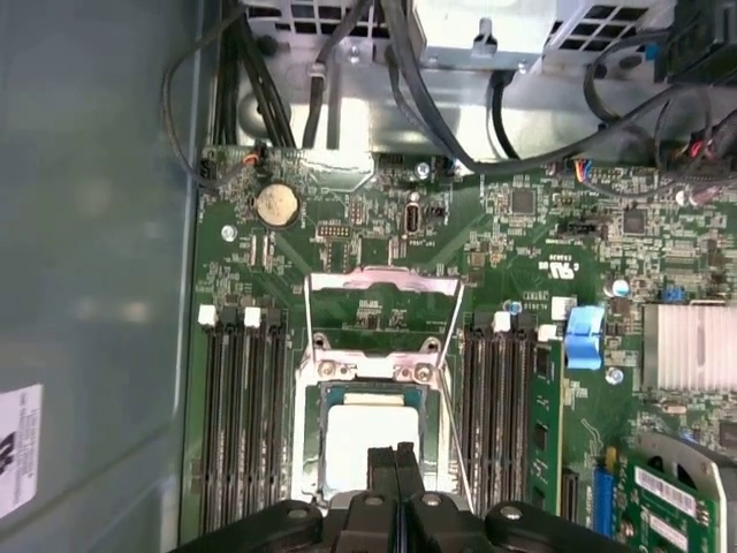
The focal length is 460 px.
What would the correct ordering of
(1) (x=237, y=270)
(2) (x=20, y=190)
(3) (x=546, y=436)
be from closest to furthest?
(2) (x=20, y=190) < (3) (x=546, y=436) < (1) (x=237, y=270)

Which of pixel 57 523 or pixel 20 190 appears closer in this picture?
pixel 20 190

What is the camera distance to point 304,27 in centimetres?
23.0

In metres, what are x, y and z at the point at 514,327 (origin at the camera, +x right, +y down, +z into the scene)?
(0.070, 0.022, 0.215)

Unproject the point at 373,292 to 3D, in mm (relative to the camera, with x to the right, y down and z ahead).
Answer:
(4, 5, 225)

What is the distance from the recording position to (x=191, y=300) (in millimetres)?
222

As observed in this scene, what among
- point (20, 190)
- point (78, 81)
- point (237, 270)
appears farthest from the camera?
point (237, 270)

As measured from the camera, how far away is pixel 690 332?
0.22 m

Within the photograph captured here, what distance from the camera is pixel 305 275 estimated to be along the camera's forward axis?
0.22 m

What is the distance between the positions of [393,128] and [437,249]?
71 millimetres

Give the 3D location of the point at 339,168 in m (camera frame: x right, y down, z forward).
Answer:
(-0.013, -0.056, 0.228)

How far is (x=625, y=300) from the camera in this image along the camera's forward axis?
0.23 metres

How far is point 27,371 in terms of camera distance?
11.3cm

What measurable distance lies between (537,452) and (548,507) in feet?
0.08

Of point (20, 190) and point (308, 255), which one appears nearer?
point (20, 190)

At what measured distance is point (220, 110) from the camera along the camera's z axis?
0.789 ft

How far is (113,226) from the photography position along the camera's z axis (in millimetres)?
152

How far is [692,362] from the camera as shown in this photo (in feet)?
0.72

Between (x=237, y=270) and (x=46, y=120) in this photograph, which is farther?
(x=237, y=270)

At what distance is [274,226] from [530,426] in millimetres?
156

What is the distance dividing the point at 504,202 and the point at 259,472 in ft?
0.59

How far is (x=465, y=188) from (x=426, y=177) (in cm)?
2.0

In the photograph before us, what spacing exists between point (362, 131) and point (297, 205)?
57 mm
